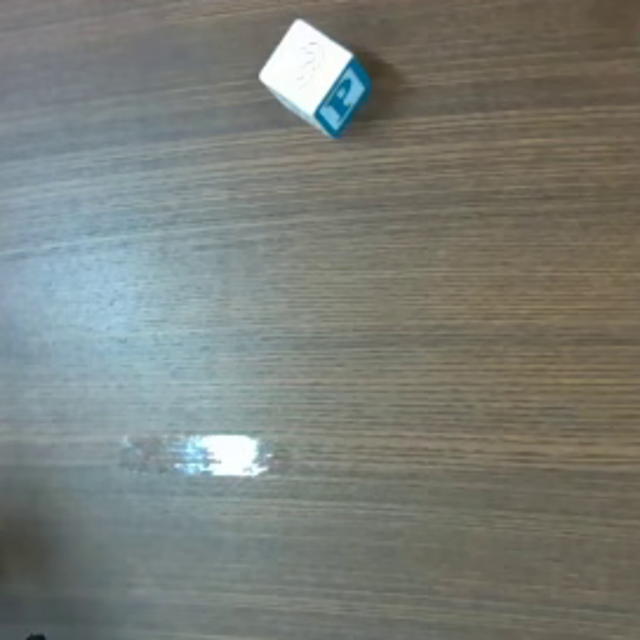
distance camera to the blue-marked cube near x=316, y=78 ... 12 inches
